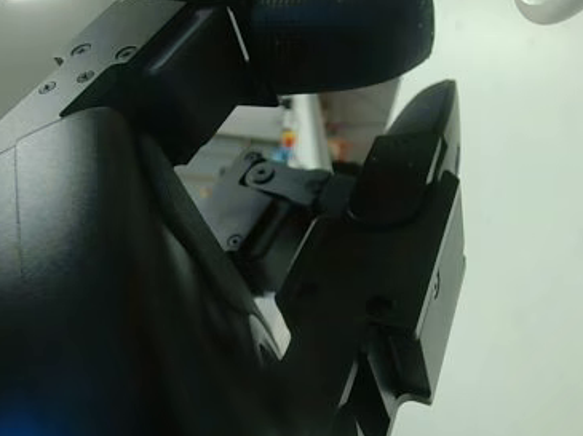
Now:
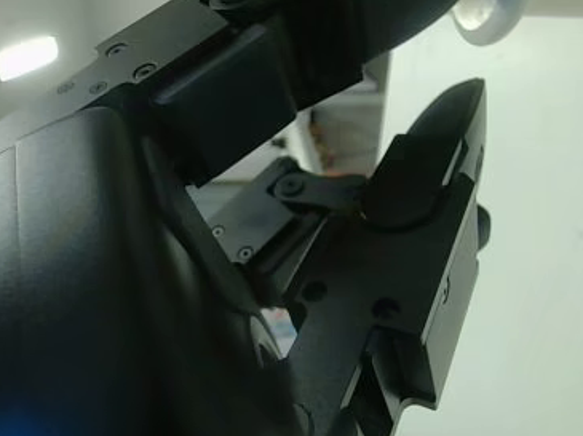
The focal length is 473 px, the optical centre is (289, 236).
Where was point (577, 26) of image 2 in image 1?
out of view
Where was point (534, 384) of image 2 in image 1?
[510, 377]
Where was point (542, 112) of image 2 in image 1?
[566, 107]
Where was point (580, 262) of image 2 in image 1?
[579, 266]
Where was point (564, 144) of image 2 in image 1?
out of view
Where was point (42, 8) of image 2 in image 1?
out of view
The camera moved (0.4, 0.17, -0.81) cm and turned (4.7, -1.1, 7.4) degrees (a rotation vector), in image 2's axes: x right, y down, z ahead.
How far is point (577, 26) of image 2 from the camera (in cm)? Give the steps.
Same point in image 1: out of view, so can't triangulate
Depth by eye ≈ 25.6 cm
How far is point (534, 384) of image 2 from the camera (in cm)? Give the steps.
Same point in image 1: (510, 377)
Lens distortion: small
With the camera's turn undone = (510, 377) rotated by (-4.7, 1.1, -7.4) degrees = (547, 390)
Shift in x = 547 - 534 = 13 px
Pixels from centre = 547 - 289 = 258 px
Depth = (focal length * move right - pixels from centre * move ahead) / shift = (473 * 0.4 - 258 * (-0.81)) / 13 = (189.2 - (-208.98)) / 13 = 398.18 / 13 = 30.6 cm
